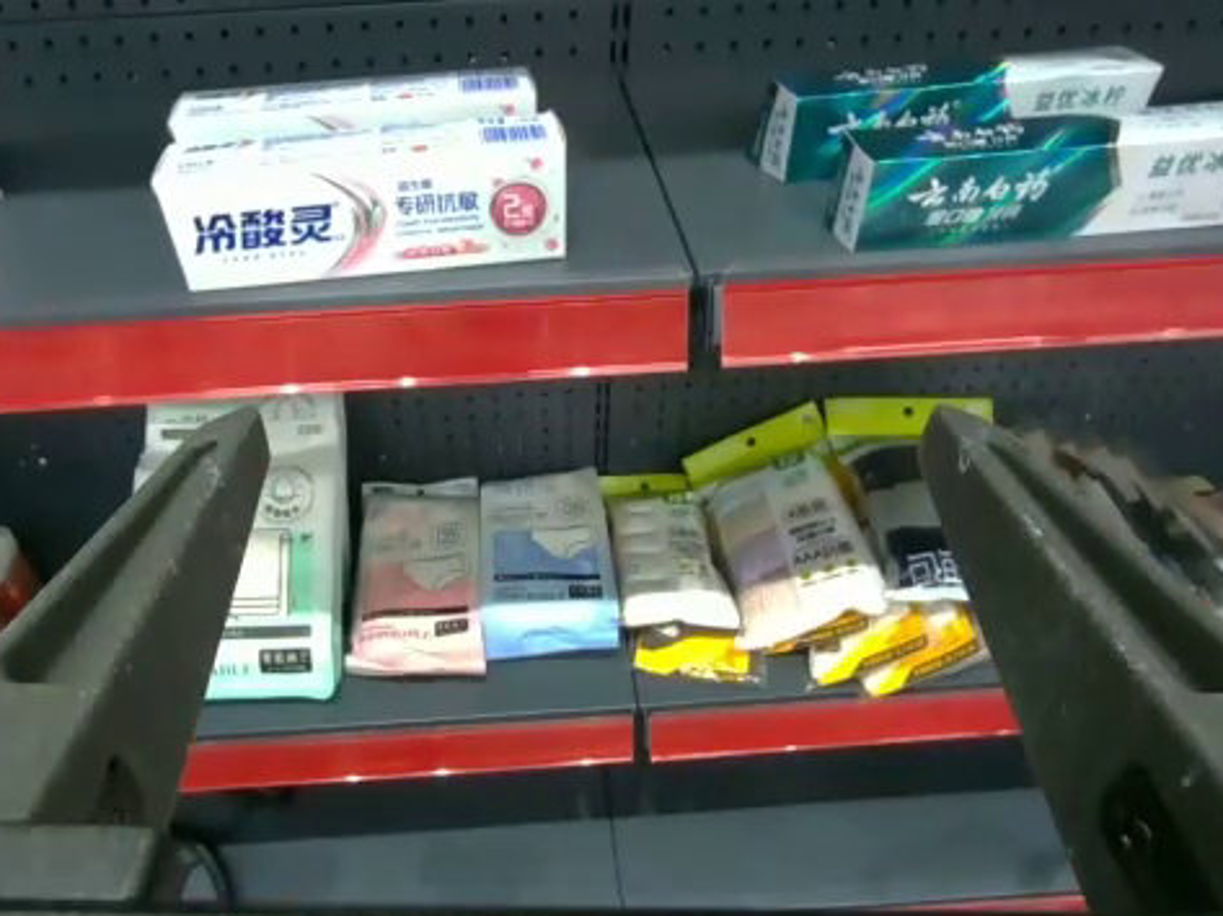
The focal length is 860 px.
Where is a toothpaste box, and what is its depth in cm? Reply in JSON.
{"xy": [1100, 78], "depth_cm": 47.5}
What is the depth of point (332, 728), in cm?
70.1
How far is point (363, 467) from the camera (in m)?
0.85
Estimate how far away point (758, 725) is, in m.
0.71
